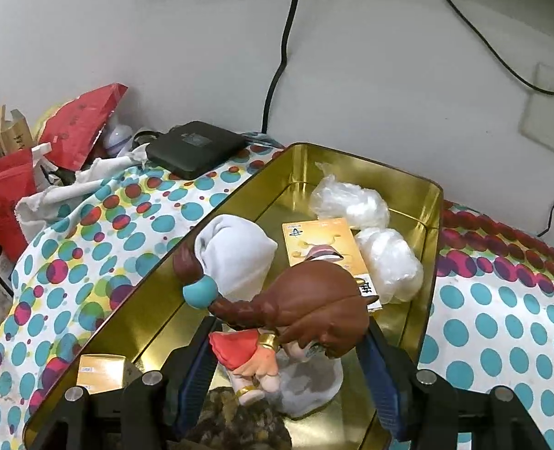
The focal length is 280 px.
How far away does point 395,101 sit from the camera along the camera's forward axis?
273 millimetres

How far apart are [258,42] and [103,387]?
36.9cm

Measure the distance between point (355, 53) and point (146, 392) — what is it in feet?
1.085

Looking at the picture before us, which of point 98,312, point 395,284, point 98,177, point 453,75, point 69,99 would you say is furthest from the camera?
point 69,99

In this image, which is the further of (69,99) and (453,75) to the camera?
(69,99)

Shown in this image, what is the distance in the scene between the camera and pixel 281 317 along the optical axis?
0.089 m

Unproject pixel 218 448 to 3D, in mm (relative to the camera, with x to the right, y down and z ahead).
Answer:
(-25, 89, 86)

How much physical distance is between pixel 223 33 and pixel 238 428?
0.405 metres

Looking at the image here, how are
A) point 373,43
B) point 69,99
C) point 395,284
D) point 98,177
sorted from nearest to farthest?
point 395,284, point 373,43, point 98,177, point 69,99

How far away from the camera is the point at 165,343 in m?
0.174

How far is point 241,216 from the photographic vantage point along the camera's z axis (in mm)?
237

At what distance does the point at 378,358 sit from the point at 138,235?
253 mm

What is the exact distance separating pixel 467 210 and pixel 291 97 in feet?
0.850

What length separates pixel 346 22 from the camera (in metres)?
0.241

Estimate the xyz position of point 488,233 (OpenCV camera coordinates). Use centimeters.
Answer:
(24.2, 0.4, 25.8)

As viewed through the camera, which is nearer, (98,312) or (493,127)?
(98,312)

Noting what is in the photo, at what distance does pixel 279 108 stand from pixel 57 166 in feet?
1.131

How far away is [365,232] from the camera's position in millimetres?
214

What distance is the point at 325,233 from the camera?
0.208m

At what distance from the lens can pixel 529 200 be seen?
0.788 ft

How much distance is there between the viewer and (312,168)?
0.952 ft

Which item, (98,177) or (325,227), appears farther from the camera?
(98,177)

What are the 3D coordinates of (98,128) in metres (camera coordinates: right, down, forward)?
(-0.305, -0.171, 0.394)
